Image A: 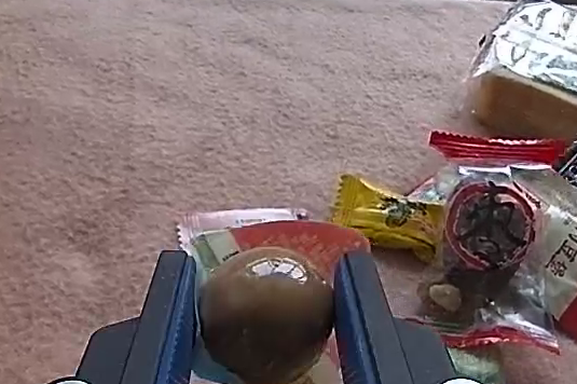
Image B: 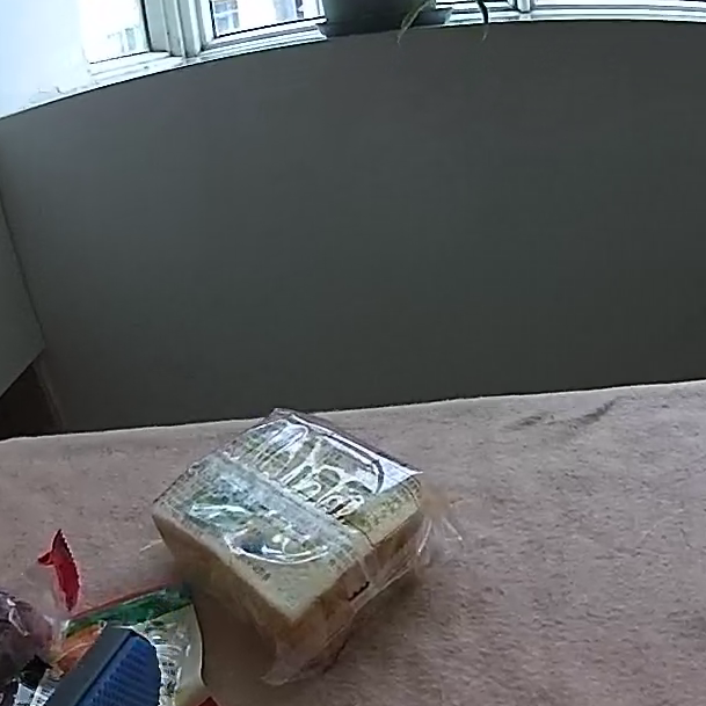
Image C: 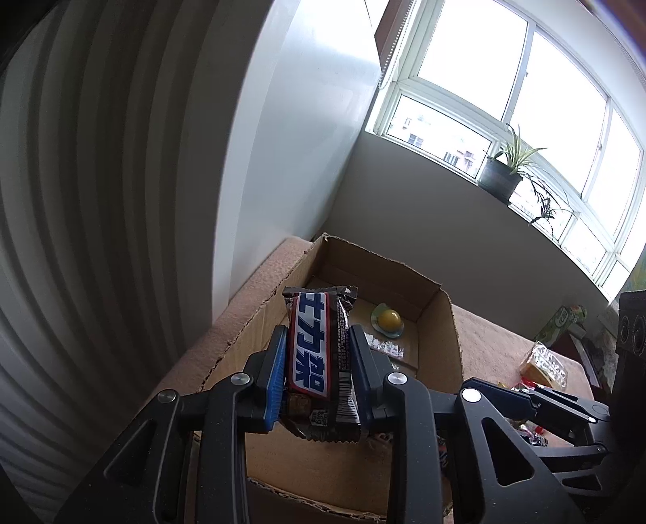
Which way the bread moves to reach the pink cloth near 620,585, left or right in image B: right.
